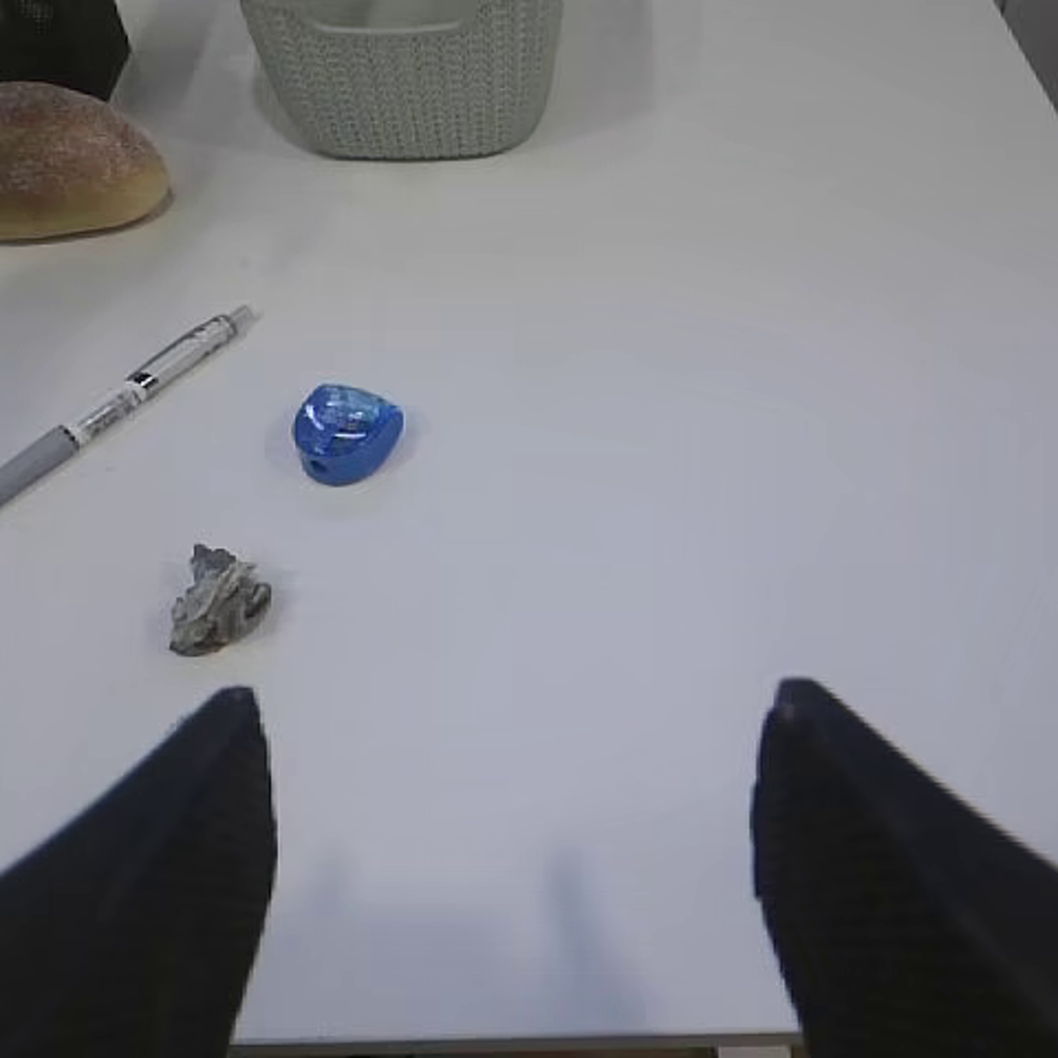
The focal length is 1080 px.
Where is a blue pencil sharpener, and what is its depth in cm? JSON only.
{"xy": [347, 428], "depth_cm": 41.2}
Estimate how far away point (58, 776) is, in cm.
35.0
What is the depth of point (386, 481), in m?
0.42
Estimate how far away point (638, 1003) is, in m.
0.30
